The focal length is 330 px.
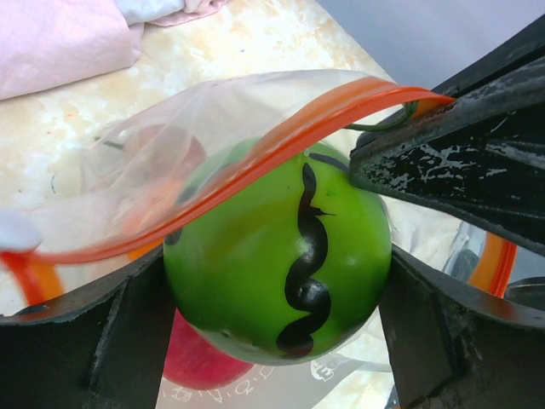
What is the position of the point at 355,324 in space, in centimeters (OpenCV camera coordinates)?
(2.4, 3.6, 9.9)

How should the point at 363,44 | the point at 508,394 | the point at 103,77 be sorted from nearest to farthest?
the point at 508,394, the point at 103,77, the point at 363,44

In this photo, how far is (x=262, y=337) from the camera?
0.093 meters

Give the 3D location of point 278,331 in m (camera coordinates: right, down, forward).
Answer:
(0.001, 0.035, 0.091)

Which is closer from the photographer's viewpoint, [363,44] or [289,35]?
[289,35]

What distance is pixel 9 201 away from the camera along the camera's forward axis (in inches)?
9.83

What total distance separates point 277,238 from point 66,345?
0.052 meters

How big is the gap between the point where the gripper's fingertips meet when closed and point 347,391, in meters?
0.236

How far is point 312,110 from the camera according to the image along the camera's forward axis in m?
0.079

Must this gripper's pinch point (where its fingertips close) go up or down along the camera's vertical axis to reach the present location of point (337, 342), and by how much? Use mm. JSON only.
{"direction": "down", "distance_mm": 23}

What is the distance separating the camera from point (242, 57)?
1.266 ft

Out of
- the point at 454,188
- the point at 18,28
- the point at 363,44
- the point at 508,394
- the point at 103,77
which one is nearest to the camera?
the point at 508,394

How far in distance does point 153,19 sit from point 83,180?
0.173 meters

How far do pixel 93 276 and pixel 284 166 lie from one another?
0.227 m

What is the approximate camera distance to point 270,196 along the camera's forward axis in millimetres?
91

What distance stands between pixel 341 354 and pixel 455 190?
0.280 metres

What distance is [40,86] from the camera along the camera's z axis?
269mm

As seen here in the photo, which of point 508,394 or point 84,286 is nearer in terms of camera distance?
point 508,394

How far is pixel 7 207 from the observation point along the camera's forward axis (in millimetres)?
248

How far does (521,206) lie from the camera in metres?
0.081

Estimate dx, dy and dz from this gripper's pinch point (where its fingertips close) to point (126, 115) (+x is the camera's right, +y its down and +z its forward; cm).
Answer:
(-14.1, -10.3, 15.9)

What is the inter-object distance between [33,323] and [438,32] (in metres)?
0.552

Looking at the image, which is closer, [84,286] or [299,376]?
[84,286]

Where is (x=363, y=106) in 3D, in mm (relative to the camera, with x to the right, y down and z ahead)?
(19, -22, 74)

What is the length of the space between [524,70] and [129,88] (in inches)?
12.86

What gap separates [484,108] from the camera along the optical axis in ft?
0.223

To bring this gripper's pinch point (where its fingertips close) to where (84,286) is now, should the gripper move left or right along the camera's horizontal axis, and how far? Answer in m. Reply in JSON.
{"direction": "left", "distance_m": 0.055}
